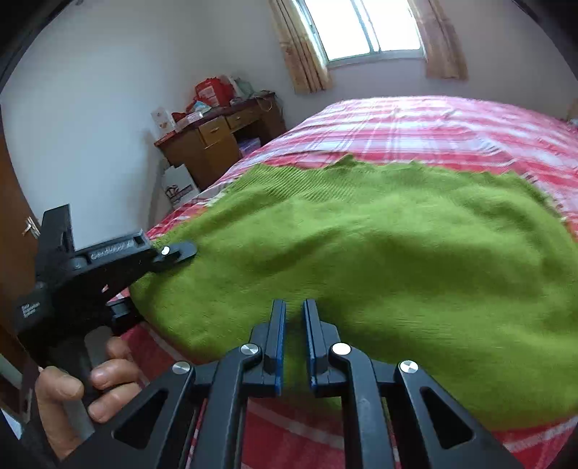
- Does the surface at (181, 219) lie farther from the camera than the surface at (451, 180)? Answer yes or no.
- Yes
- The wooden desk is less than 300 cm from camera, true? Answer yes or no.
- Yes
